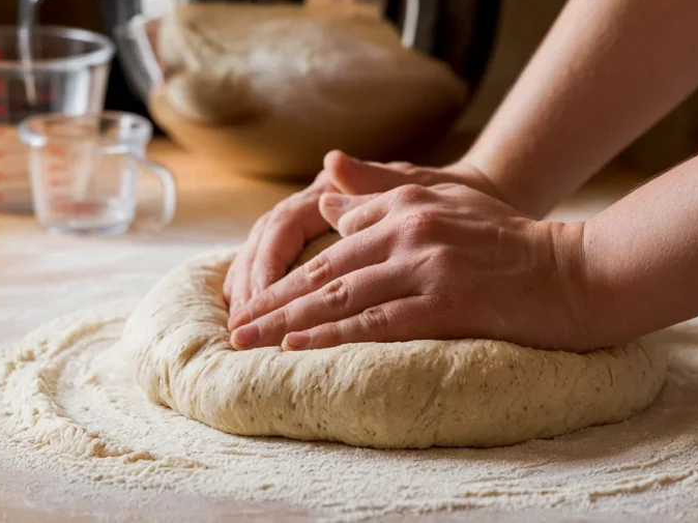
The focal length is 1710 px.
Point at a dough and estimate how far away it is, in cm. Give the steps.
Pixel: (371, 379)
Endpoints: (124, 349), (646, 404)
Size in pixels = √((646 - 124)² + (404 - 349)²) = 525 px
Real size ≈ 26.2 cm
Distance = focal length · real size / size in pixels = 1710 · 26.2 / 525 = 85.3 cm
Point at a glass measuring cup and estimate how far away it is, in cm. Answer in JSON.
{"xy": [2, 100], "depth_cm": 120.4}
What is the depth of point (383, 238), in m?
0.887
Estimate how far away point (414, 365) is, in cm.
84.9
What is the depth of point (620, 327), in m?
0.872
